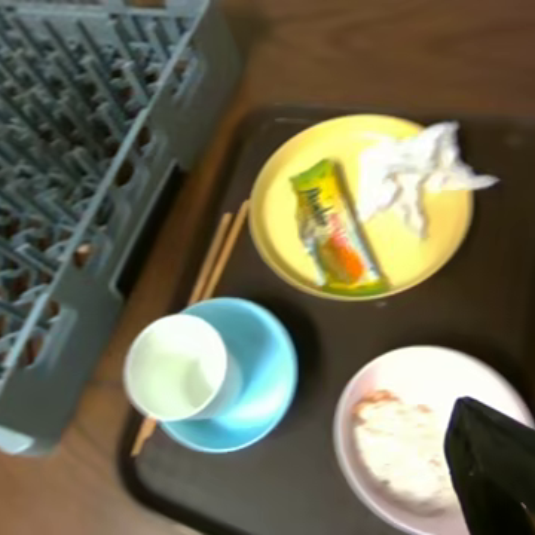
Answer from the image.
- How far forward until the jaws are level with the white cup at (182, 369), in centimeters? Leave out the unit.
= 21
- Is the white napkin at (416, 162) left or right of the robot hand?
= right
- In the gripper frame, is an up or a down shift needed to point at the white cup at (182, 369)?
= down
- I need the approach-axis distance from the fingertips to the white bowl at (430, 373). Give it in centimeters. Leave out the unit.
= 20
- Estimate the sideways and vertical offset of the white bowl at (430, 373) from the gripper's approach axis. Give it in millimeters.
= right by 159 / down by 136
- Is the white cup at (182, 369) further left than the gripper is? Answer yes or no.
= Yes.
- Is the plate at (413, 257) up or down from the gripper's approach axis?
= down
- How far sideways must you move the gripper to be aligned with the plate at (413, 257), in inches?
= right by 7
